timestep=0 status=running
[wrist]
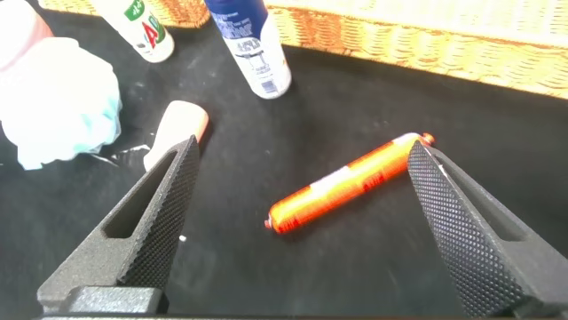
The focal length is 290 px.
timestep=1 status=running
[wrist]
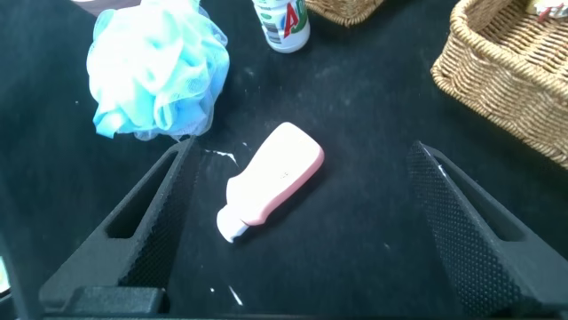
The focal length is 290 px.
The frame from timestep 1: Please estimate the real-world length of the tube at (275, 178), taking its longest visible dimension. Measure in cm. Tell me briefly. 11.8 centimeters or so.
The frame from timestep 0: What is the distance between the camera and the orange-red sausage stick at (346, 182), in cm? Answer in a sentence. That's 27.0 centimeters.
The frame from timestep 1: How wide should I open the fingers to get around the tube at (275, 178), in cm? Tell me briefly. Looks like 4.6 centimeters.
